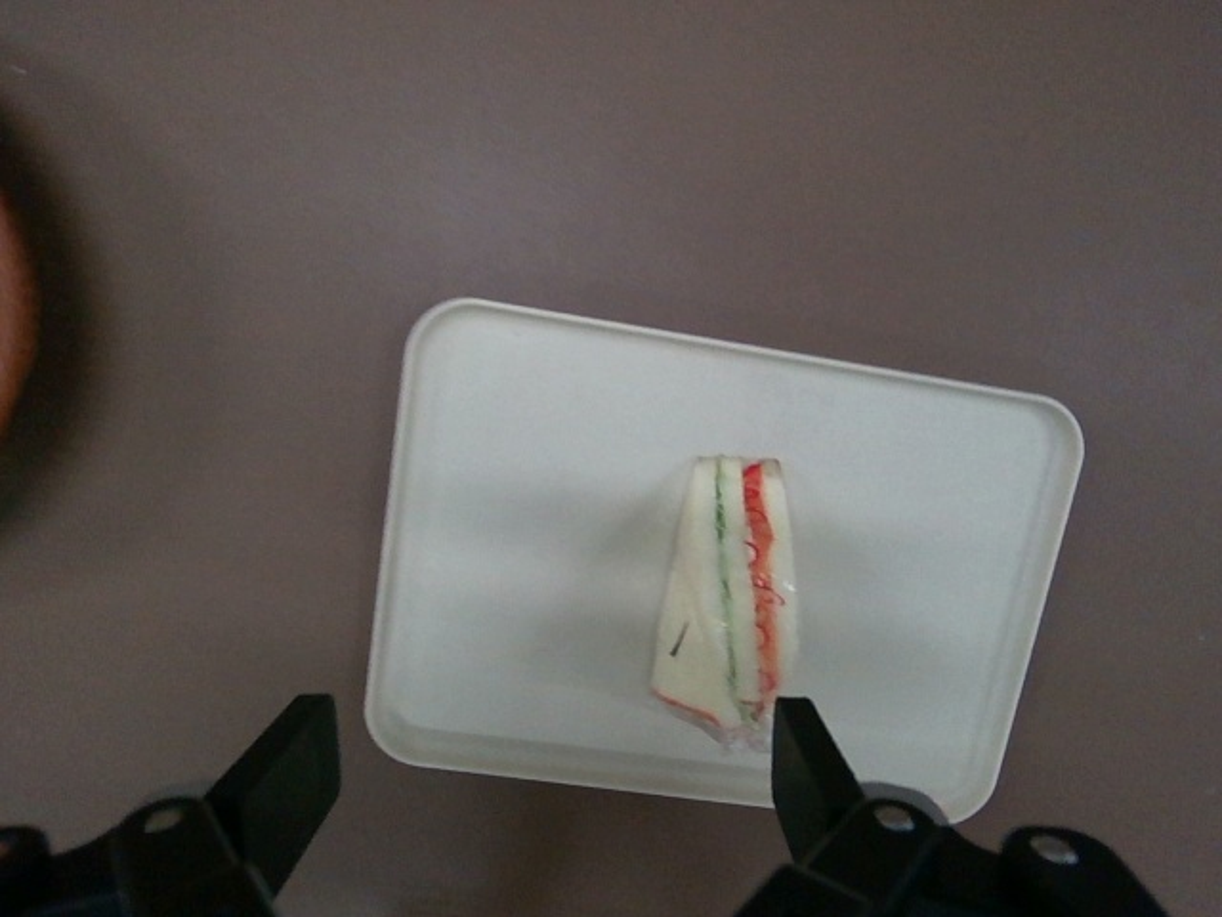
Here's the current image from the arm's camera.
Relative to the sandwich located at (726, 600), which way is the cream tray located at (518, 535) in the photo: right or left?
A) right
B) left
B

I need to know whether the sandwich located at (726, 600) is narrow enough for fingers that open to 13 centimeters. Is it?
A) No
B) Yes
B

